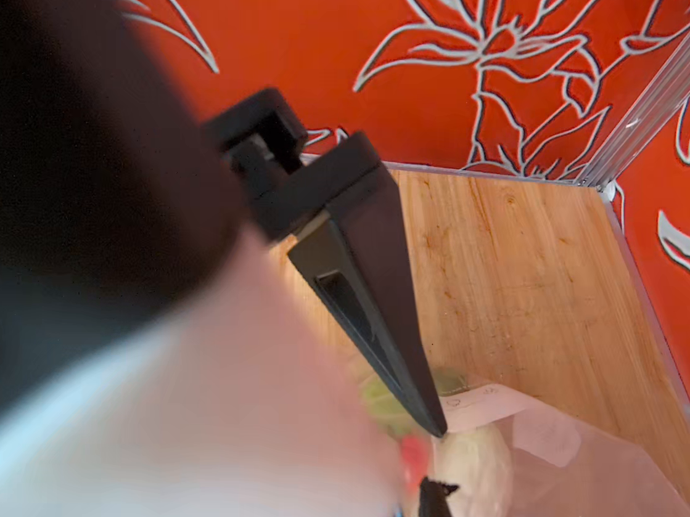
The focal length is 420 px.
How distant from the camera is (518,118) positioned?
0.560m

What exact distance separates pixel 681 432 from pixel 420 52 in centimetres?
50.8

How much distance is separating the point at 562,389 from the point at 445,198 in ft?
0.874

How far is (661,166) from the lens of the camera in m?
0.517

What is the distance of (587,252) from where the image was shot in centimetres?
53.0

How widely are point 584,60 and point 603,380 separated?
1.211 ft

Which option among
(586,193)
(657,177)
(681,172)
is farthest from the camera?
(586,193)

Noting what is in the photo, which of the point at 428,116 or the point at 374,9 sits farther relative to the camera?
the point at 428,116

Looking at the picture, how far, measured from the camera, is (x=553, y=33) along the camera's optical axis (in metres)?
0.463

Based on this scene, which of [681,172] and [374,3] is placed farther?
[681,172]

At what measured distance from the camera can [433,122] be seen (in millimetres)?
572

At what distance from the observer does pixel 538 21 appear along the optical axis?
45.4 cm

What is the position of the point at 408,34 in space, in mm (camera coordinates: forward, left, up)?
(475, -76, 240)

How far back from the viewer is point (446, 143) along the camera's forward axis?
59.8 cm

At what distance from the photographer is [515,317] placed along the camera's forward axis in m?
0.469

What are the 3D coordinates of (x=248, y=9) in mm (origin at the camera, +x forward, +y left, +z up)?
(464, 97, 246)

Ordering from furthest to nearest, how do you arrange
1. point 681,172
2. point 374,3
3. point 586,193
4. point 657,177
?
point 586,193
point 657,177
point 681,172
point 374,3

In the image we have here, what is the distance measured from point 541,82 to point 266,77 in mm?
349

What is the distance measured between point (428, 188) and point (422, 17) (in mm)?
190

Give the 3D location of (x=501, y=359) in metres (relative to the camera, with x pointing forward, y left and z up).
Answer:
(0.440, -0.176, -0.105)

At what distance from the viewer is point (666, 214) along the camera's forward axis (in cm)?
50.5

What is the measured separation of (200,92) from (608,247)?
573mm

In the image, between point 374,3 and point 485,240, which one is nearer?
point 374,3
